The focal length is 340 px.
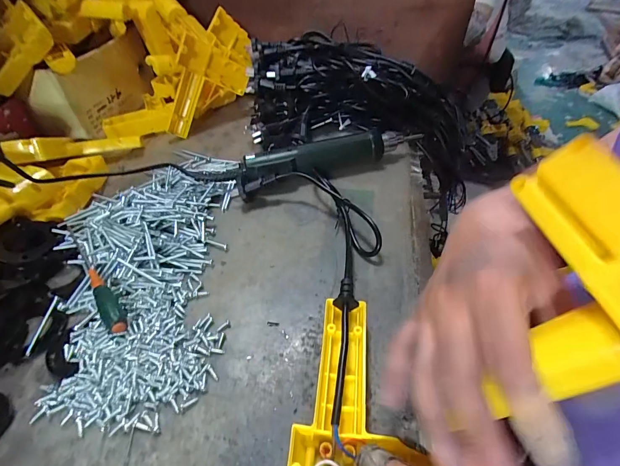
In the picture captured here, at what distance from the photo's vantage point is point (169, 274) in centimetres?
32.5

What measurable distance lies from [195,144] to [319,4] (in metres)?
0.309

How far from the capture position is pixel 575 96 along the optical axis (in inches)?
79.40

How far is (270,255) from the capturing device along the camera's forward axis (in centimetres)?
35.5

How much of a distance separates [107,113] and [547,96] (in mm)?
2435

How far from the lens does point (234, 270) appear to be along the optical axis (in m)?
0.344

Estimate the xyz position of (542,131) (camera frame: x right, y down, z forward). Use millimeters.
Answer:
(1185, -518, 1708)

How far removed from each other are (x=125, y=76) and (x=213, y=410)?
1.928 feet

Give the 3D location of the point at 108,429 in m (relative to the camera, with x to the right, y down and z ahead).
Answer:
(-0.145, 0.141, 0.241)

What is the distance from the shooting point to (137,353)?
10.89 inches

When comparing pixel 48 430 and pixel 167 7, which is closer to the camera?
pixel 48 430

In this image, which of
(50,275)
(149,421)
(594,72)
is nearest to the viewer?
(149,421)

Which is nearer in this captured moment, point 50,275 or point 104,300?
point 104,300

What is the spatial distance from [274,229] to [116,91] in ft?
1.382

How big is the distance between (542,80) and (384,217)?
8.088 ft

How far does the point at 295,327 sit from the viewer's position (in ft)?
0.966

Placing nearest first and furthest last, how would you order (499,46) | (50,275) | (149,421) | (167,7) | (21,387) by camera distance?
(149,421)
(21,387)
(50,275)
(167,7)
(499,46)

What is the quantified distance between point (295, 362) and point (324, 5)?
56.0cm

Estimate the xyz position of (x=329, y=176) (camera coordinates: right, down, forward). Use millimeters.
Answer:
(26, -74, 441)

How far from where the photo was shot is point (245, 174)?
419mm

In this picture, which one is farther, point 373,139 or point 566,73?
point 566,73

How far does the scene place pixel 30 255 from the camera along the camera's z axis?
0.333 meters

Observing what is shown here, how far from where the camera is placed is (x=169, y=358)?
0.274 meters
